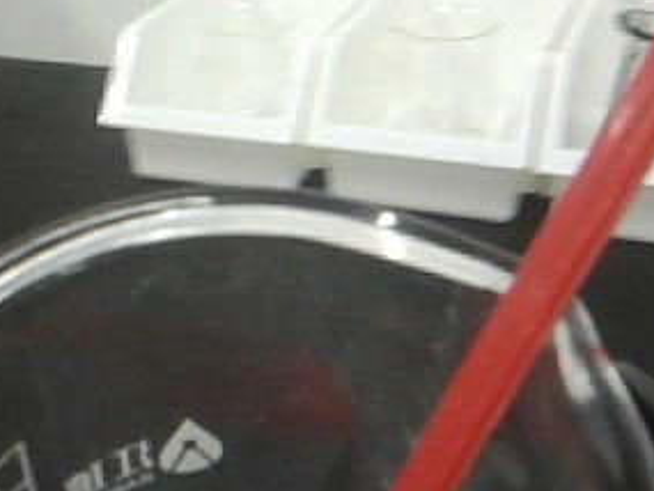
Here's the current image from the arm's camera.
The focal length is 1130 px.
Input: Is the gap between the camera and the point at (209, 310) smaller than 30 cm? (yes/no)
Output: yes
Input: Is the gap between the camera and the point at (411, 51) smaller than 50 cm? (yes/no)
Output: no
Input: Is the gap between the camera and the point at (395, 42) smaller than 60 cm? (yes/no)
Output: no
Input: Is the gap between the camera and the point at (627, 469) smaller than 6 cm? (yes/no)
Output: no
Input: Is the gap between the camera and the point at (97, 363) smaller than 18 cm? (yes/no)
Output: yes
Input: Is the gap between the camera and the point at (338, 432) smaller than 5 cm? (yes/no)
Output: no
